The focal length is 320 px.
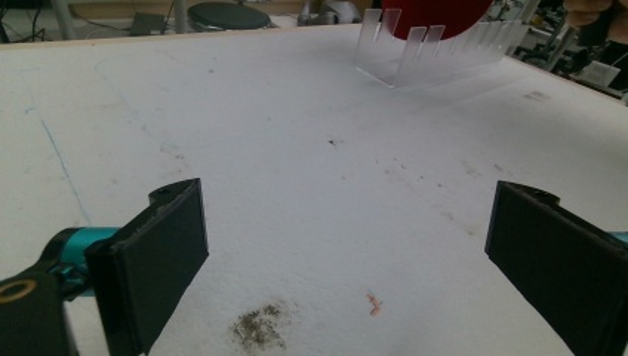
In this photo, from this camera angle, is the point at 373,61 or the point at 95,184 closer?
the point at 95,184

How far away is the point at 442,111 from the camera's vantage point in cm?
34.4

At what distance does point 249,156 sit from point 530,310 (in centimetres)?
19.4

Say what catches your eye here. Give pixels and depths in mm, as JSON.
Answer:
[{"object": "rack", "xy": [436, 51], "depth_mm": 381}]

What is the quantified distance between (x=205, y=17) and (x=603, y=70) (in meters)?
2.93

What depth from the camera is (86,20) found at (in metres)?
2.06

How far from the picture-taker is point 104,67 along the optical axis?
29.4 centimetres

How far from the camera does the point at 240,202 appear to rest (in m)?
0.20

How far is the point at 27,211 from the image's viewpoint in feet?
0.54

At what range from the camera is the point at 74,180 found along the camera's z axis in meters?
0.19

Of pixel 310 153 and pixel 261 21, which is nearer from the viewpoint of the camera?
pixel 310 153

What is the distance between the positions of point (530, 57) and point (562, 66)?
0.27 metres

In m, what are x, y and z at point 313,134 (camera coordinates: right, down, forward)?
(-0.001, -0.036, 0.267)

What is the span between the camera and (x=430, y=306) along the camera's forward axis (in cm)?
16.3

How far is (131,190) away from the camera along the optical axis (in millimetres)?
188

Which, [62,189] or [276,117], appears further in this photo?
[276,117]

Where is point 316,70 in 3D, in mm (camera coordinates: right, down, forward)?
(2, -124, 372)

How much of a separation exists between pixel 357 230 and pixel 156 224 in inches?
5.56
